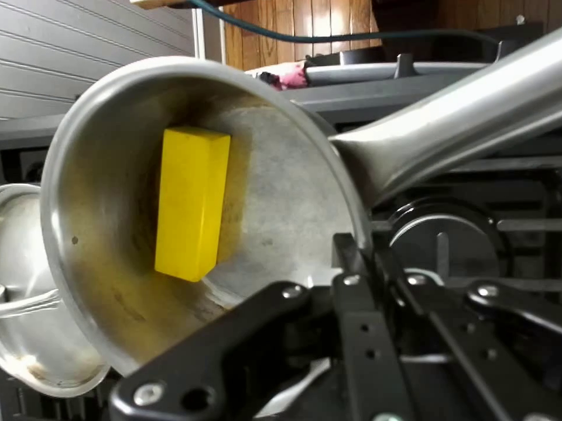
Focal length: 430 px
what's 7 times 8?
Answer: 7 times 8 is 56.
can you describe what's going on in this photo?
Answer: a black robot gripper is at the rim of a metal pot that's tilted so you can see inside it. a bright block rests in the pot, and there's a black stovetop around it. another metal piece of cookware sits off to the left.
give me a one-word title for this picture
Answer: cookware
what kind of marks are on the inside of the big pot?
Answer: brownish stains
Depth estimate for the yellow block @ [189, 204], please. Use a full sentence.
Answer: The camera is separated from the yellow block @ [189, 204] by 0.218 metres.
